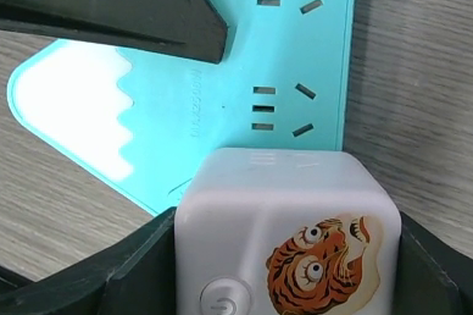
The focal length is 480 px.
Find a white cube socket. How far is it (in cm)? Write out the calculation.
Position in the image: (287, 235)
Opposite edges: (177, 269), (394, 273)
Apparent size = sqrt((394 - 177)^2 + (273 - 269)^2) = 217 px
Real size: about 5.3 cm
Distance = focal length * real size / apparent size = 480 * 5.3 / 217 = 11.7 cm
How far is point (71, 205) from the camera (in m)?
0.250
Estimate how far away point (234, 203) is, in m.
0.113
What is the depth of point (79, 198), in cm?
24.7
